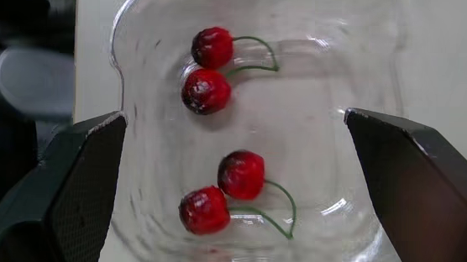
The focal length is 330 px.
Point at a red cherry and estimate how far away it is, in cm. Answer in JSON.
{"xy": [204, 215], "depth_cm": 19.6}
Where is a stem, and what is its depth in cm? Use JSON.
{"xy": [275, 67], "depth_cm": 23.7}
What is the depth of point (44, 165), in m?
0.064
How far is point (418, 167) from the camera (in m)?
0.067
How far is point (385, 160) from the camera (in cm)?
8.1
